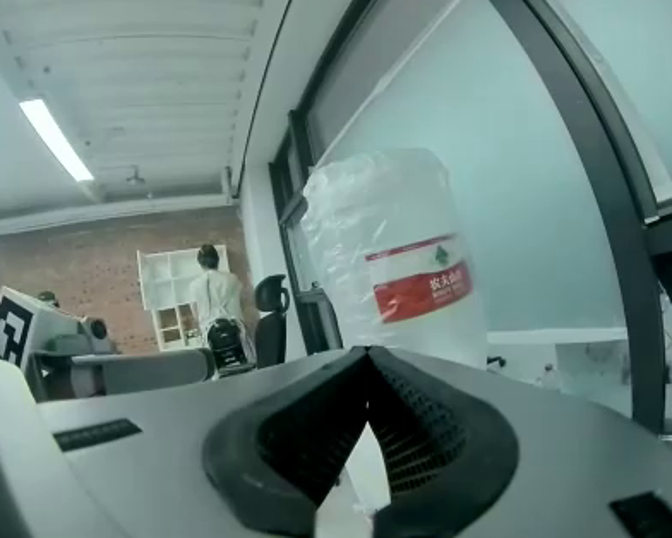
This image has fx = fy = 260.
pixel of the bottle - (388, 251)
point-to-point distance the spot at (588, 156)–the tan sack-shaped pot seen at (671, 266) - tan sack-shaped pot not visible
